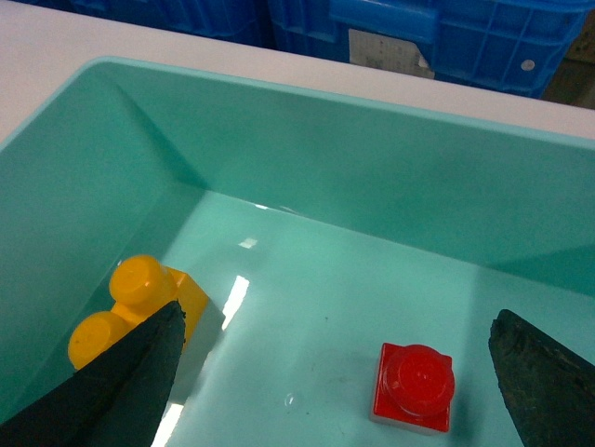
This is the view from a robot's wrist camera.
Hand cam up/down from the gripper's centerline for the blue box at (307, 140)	Up
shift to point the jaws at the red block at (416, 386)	3.5 centimeters right, 5.4 centimeters down
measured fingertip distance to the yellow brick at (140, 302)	11.7 centimeters
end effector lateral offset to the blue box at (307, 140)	0.8 centimeters left
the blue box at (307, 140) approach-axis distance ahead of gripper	11.5 centimeters
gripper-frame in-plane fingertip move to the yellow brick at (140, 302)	8.7 centimeters left, 4.8 centimeters down
